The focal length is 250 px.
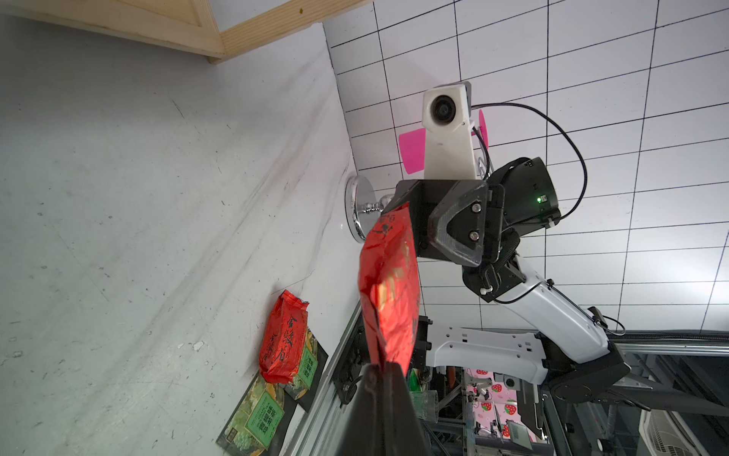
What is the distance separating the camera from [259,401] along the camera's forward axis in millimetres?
285

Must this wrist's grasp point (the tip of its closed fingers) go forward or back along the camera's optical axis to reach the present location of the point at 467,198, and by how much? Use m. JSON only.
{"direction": "forward", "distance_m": 0.083}

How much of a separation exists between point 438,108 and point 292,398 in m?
0.365

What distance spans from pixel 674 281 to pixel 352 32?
2.971 ft

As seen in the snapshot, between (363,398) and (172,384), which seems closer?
(363,398)

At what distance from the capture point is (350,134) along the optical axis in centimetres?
64.7

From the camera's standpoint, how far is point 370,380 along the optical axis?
3.22 inches

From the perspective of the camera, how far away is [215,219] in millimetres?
256

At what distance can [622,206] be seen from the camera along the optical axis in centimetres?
56.0

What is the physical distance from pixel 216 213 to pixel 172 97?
101mm

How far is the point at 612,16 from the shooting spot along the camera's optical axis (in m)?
0.458

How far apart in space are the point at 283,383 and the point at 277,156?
27.9 cm

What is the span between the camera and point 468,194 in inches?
7.04

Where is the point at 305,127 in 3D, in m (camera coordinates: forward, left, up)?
(0.428, 0.121, 0.160)

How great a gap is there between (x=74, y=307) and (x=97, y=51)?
0.164 m

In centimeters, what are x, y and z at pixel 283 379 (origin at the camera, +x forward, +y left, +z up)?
(29.7, 10.9, -16.3)

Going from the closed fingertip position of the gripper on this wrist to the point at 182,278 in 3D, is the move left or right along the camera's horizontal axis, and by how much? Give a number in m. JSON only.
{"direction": "left", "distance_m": 0.168}

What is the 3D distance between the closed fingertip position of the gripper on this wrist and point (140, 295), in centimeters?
20.3

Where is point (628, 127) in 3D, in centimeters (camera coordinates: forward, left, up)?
(51.0, -50.1, 19.0)

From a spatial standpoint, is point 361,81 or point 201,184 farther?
point 361,81

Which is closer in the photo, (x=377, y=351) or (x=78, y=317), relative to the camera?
(x=377, y=351)

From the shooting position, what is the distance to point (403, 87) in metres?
0.587

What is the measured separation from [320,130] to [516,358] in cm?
50.4

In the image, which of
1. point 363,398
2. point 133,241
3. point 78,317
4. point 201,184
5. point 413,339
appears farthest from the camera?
point 201,184

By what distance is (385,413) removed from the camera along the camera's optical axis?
0.068 m

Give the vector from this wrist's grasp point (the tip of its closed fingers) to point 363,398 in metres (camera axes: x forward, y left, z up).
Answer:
(-0.021, 0.004, 0.005)

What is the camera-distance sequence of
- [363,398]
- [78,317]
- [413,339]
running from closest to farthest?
[363,398] < [413,339] < [78,317]
